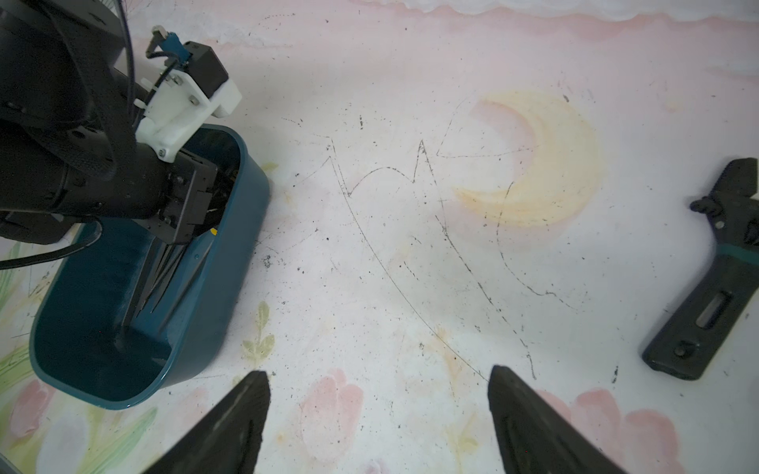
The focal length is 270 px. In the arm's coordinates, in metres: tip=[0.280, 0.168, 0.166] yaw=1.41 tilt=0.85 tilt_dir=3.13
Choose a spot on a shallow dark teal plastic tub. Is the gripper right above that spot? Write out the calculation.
Shallow dark teal plastic tub: at (112, 371)
Spot straight below the gripper: (405, 361)
Offset right in the image ≈ -0.273 m
Offset up in the image ≈ -0.013 m
Image right, in the arm's axes = (cos(yaw), sin(yaw)) = (cos(1.41), sin(1.41)) = (0.160, 0.987)
Image up, in the arm's axes = (-sin(yaw), cos(yaw)) = (-0.987, 0.160)
Move = offset right * image right + offset up * image up = -0.273 * (0.160, 0.987) + (-0.013) * (-0.987, 0.160) = (-0.031, -0.272) m
Goal = tip + move = (0.280, 0.168) + (-0.031, -0.272) = (0.249, -0.104) m
Length of the move = sqrt((-0.031)^2 + (-0.272)^2) = 0.274 m
Lined up (within 0.02 m)? 0.274 >= 0.02, so no
